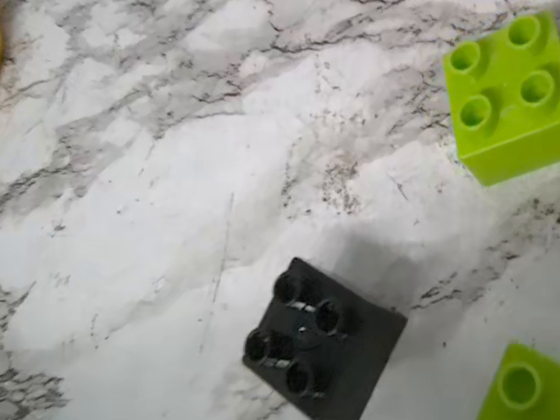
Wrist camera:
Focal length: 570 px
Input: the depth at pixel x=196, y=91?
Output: 250 mm
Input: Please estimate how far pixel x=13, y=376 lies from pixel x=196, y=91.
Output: 130 mm
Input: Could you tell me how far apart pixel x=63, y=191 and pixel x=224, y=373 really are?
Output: 129 mm
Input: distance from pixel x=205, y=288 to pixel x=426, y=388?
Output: 92 mm
